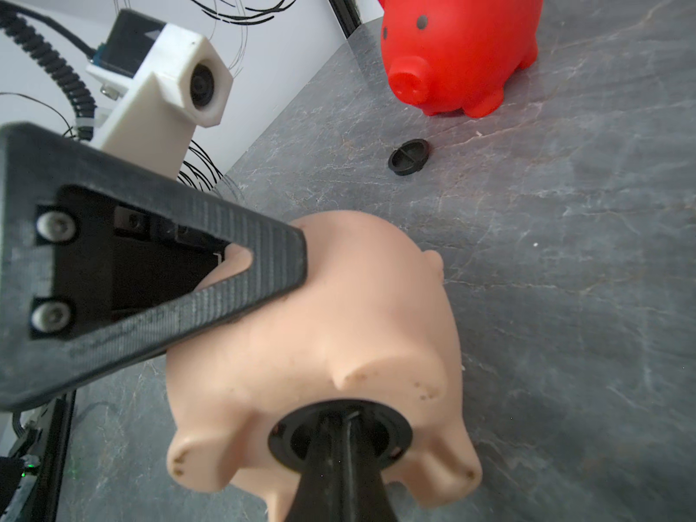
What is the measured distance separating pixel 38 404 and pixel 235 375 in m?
0.045

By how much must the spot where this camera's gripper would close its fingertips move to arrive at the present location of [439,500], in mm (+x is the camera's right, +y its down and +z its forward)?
(29, 26, 7)

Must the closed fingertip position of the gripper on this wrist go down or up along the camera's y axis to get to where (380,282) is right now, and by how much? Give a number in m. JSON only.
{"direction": "up", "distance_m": 0.045}

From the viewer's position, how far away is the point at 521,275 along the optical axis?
15.2cm

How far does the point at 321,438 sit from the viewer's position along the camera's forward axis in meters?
0.076

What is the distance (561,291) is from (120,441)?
342mm

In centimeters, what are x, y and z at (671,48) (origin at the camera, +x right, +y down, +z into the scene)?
(19.2, -11.7, 17.9)

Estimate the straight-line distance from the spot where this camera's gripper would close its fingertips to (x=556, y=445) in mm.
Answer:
78

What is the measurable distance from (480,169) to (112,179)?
8.09 inches

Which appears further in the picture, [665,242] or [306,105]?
[306,105]

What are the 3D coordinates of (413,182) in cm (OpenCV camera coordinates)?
(5.1, -5.9, 23.5)

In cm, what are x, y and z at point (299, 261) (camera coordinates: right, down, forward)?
(-1.3, 0.0, 8.0)

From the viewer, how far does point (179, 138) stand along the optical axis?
14.8cm

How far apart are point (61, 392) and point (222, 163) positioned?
21.88 inches

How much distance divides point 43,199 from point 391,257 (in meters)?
0.091

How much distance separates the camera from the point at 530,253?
0.510ft

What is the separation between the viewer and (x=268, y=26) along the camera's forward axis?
1.751 feet

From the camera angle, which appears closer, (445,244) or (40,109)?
(445,244)

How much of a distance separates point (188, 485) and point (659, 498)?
144 millimetres

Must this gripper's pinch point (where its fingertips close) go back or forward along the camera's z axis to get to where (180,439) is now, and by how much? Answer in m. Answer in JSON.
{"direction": "back", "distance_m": 0.017}

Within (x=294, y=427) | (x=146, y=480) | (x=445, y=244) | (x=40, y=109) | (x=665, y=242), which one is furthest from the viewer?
(x=40, y=109)

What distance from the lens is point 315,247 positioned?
0.091 m

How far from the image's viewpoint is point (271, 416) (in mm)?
83

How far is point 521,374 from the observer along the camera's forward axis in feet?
0.422

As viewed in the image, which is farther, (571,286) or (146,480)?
(146,480)

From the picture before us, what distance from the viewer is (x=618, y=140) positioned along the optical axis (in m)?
0.165

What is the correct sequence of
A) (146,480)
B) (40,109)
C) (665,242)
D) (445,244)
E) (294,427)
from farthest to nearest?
(40,109)
(146,480)
(445,244)
(665,242)
(294,427)
